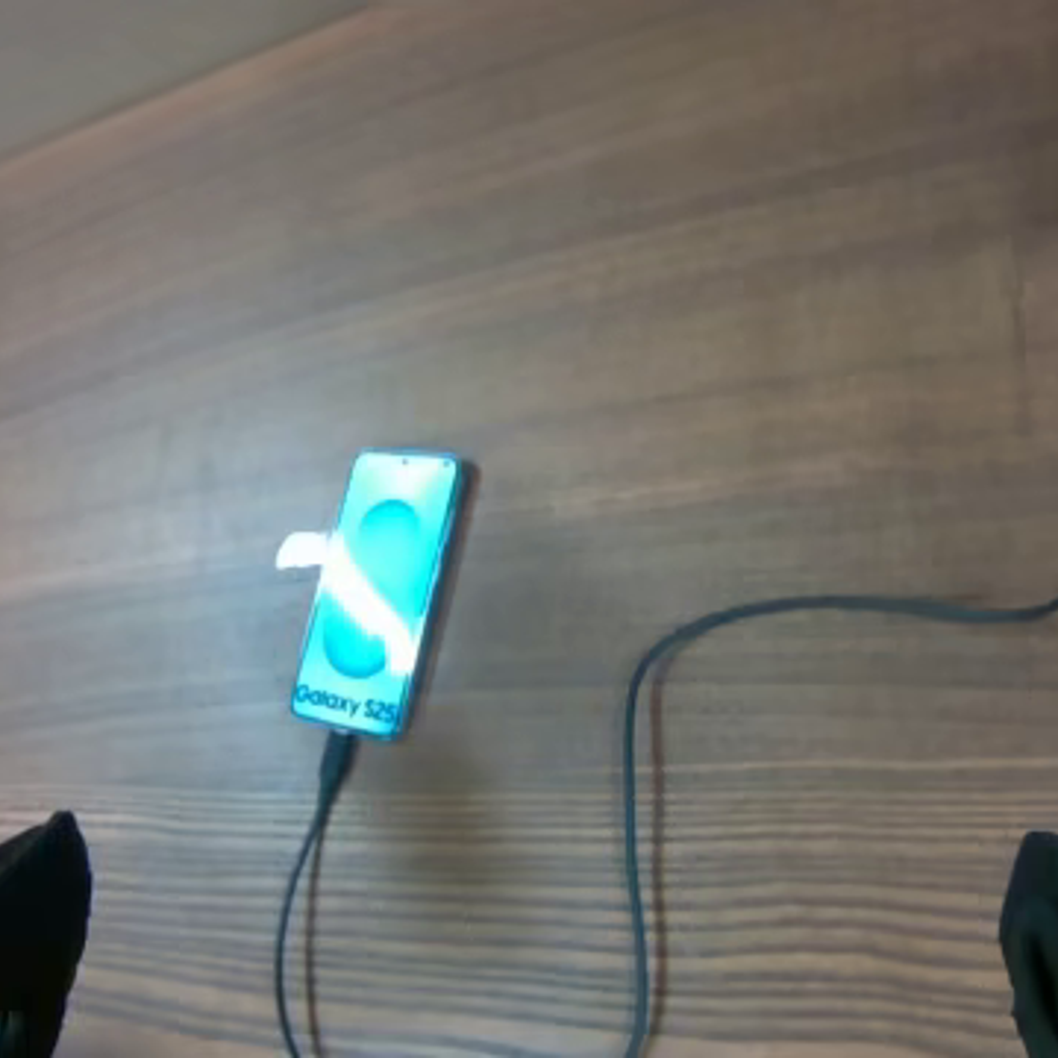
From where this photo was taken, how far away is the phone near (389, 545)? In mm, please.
Roughly 490 millimeters.

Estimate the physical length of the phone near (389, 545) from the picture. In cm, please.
Looks like 14.3 centimeters.

